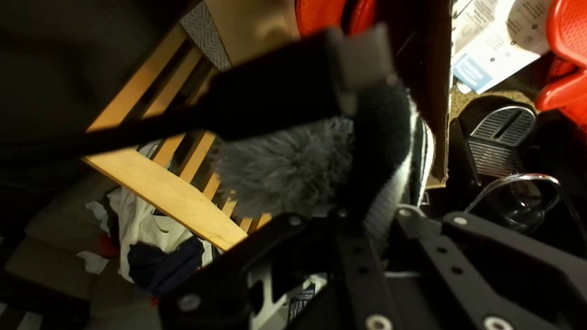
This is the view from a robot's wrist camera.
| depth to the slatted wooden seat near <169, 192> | 67.9 cm |
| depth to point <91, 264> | 229.0 cm |
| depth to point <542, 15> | 43.6 cm |
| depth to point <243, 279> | 9.3 cm |
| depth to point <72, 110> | 143.7 cm |
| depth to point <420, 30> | 44.9 cm |
